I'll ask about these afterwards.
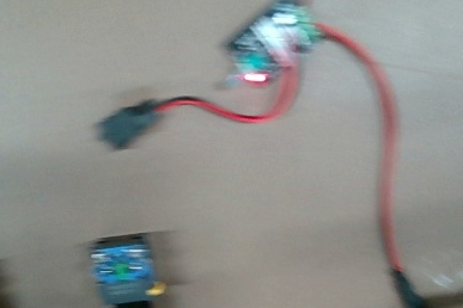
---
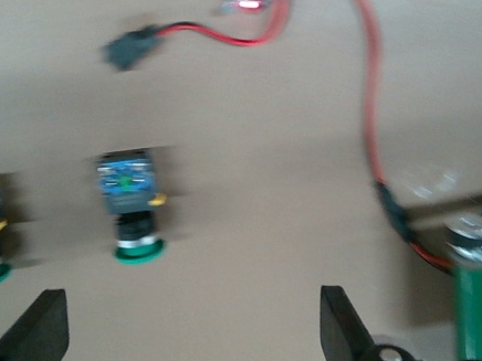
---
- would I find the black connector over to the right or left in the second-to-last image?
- Left.
